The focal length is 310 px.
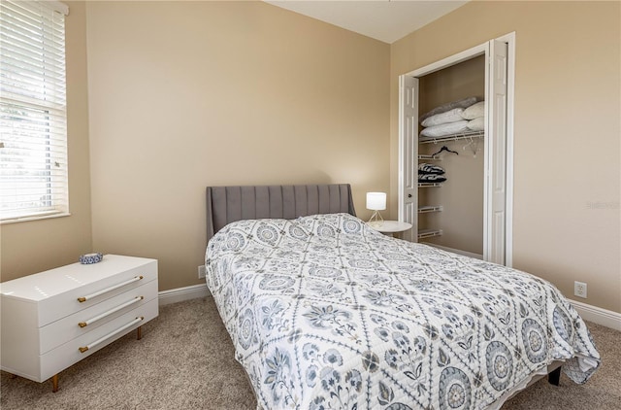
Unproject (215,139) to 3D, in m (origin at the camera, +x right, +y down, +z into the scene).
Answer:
(-0.93, -0.64, 3.02)

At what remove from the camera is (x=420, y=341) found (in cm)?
117

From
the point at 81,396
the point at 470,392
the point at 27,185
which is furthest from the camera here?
the point at 27,185

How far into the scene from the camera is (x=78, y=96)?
241cm

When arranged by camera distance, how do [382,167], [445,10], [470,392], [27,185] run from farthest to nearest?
[382,167]
[445,10]
[27,185]
[470,392]

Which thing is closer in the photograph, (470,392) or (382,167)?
(470,392)

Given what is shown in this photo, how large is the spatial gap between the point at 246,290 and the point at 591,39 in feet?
10.3

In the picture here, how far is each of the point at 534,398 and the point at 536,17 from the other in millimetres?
2951

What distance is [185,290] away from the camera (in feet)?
9.71

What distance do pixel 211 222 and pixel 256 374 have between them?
5.94ft

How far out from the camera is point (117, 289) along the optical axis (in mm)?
2012

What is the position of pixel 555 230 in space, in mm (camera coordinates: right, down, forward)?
(2094, 220, 2631)

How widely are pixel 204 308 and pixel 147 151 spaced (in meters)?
1.49

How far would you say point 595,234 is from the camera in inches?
94.9

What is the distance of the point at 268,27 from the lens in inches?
128

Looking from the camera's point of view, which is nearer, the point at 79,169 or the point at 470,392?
the point at 470,392

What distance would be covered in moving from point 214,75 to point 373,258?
2297mm

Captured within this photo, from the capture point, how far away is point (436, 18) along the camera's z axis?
3.55 m

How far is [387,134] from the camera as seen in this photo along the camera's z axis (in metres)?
4.24

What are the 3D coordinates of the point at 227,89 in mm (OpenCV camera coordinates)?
(-827, -1147, 3070)

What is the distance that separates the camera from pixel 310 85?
11.7 ft

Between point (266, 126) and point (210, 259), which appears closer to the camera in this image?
point (210, 259)

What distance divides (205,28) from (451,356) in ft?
10.6
